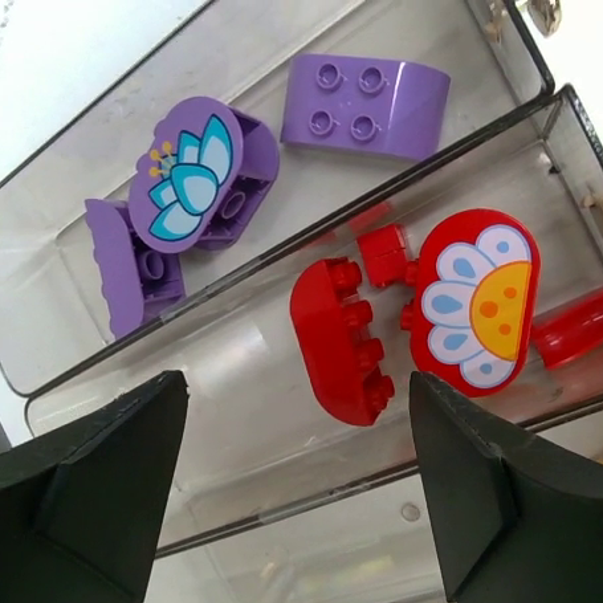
If you walked around to the far side and faced the camera, would the purple brick located at (141, 277) be on your right or left relative to the purple lego located at (367, 105)? right
If the purple brick located at (141, 277) rolls and bumps the purple lego located at (367, 105), does the purple lego located at (367, 105) get pushed right or left as the camera sees it? right
